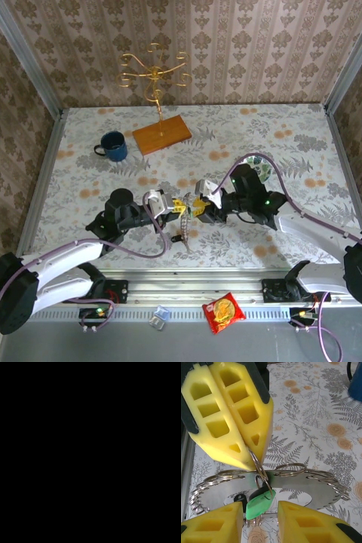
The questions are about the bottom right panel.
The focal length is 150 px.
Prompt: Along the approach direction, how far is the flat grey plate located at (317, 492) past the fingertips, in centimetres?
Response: 1.9 centimetres

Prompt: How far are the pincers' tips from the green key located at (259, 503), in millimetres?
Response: 11 millimetres

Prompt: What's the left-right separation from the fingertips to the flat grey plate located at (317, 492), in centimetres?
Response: Right 4.5 centimetres

